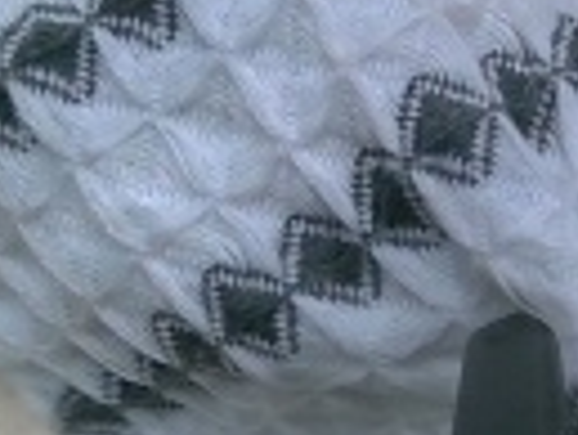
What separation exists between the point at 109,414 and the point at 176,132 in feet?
0.146

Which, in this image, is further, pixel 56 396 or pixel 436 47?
pixel 56 396

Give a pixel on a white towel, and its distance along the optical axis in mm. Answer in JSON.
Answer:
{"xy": [253, 109], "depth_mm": 99}

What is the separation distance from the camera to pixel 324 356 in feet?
0.317

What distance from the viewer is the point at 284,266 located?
97 mm

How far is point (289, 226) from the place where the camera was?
9.8cm

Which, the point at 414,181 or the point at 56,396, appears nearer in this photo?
the point at 414,181

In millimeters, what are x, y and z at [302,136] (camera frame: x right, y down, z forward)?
(2, -8, 98)

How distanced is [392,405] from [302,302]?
0.015 metres

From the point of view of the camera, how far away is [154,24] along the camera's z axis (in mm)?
102

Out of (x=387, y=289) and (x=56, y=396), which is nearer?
(x=387, y=289)

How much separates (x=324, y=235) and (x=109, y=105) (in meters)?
0.024

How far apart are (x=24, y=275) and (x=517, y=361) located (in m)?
0.052

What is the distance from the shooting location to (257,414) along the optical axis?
11.1 centimetres

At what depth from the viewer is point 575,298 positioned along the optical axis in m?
0.089

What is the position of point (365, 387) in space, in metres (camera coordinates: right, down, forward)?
(0.008, 0.017, 0.099)

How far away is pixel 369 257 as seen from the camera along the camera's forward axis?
9.6cm

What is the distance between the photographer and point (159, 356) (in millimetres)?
102
